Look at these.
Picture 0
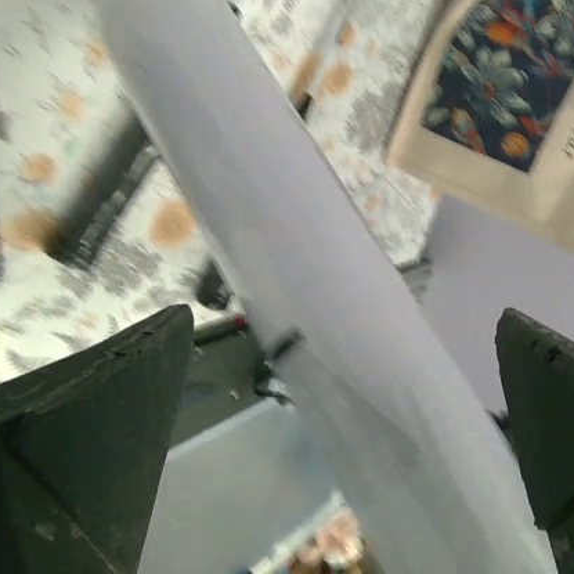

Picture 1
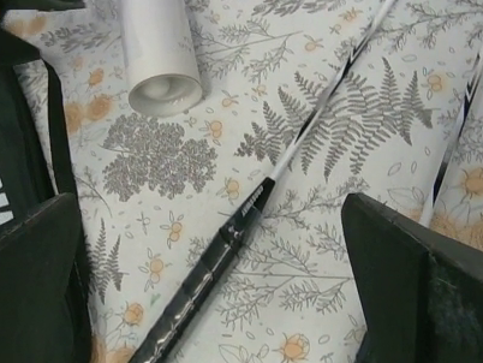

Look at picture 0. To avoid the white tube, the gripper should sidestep left.
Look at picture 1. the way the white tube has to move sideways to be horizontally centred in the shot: right.
